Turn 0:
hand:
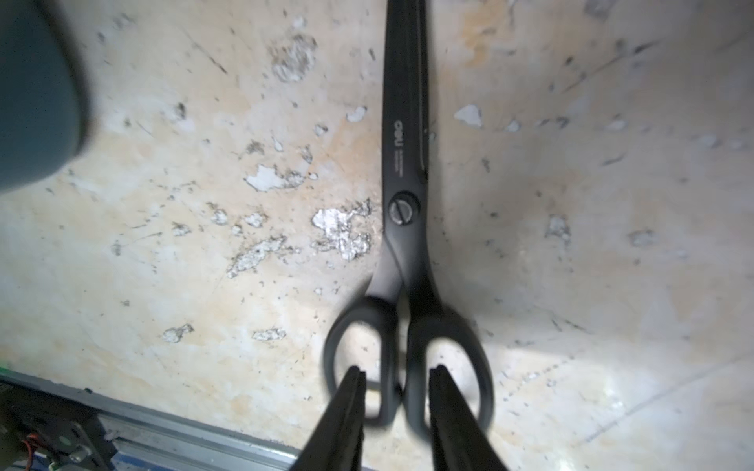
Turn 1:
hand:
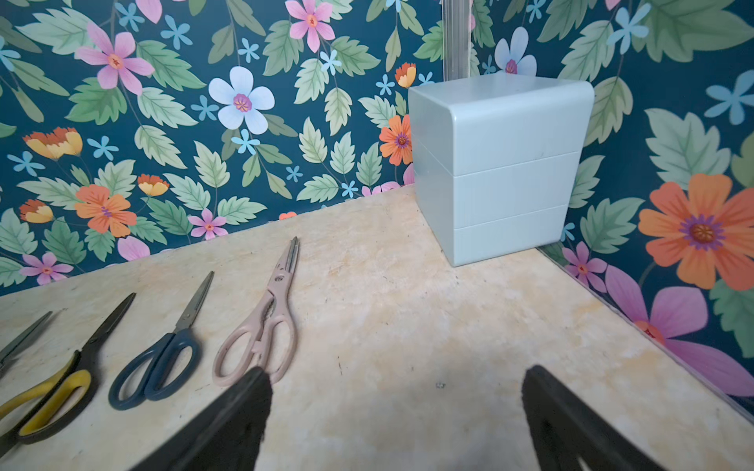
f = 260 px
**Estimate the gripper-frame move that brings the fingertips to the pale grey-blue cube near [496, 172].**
right: 11.3 cm; up: 2.1 cm; forward: 19.8 cm

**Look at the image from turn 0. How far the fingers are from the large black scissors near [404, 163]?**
roughly 7.2 cm

